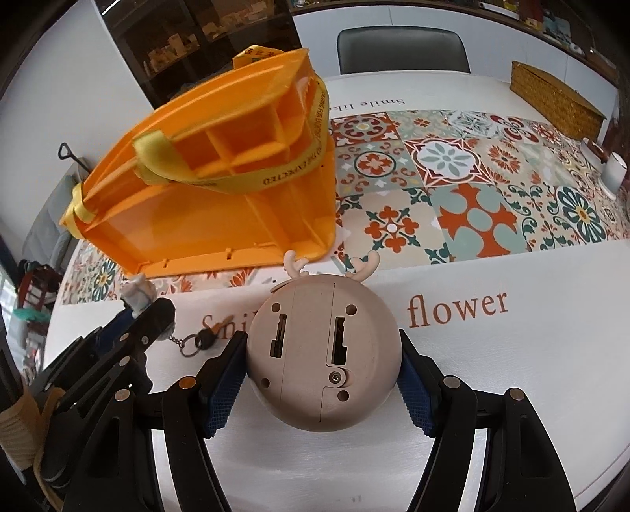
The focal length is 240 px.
What distance separates the surface at column 332, row 314 from the camera? I need it in m. Answer in JSON. Answer: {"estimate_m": 0.095}
Report the depth value at the surface at column 365, row 215. I need it in m. Answer in JSON. Answer: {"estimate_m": 0.228}
Can you estimate how far the surface at column 365, row 215 is from the surface at column 484, row 258? I need it in m. Answer in JSON. Answer: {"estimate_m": 0.120}
Farther one, the surface at column 269, row 340 or the surface at column 269, row 290? Answer in JSON. Answer: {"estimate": "surface at column 269, row 290"}
Need depth of the surface at column 484, row 258 from the camera. I need it in m. Answer in JSON. Answer: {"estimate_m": 0.178}
